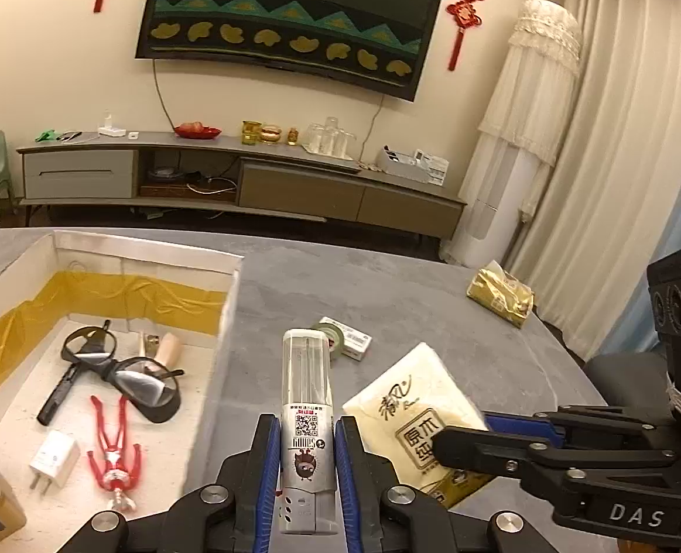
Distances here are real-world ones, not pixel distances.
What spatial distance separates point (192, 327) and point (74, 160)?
1.481m

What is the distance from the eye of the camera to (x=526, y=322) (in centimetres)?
68.6

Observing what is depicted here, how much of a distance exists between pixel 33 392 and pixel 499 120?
2.084 meters

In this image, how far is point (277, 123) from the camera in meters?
1.763

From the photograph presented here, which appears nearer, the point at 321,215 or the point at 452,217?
the point at 321,215

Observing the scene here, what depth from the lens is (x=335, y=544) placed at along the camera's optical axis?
8.87 inches

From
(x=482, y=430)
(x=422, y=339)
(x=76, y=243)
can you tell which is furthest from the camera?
(x=422, y=339)

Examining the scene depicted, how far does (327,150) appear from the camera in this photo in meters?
1.752

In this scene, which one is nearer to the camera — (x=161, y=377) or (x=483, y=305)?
(x=161, y=377)

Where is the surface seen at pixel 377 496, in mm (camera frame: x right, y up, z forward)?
(10, -53, 76)

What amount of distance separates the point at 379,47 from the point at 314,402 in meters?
1.912

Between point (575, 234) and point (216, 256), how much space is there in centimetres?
199.3

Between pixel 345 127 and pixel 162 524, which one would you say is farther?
pixel 345 127

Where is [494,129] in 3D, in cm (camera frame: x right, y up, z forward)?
(83.6, 82.0, 171.4)

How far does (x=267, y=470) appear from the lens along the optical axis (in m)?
0.083

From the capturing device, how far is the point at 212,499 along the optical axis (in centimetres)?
6.8

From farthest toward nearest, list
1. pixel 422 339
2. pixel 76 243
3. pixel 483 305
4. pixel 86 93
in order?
1. pixel 86 93
2. pixel 483 305
3. pixel 422 339
4. pixel 76 243

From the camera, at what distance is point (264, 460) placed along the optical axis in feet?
0.284

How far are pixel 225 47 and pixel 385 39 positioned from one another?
77.6 cm

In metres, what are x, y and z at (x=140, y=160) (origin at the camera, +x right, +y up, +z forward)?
(-0.885, 0.569, 1.408)

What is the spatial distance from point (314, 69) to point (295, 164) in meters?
0.526

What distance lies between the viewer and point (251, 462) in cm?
8.5

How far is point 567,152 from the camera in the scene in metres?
1.653
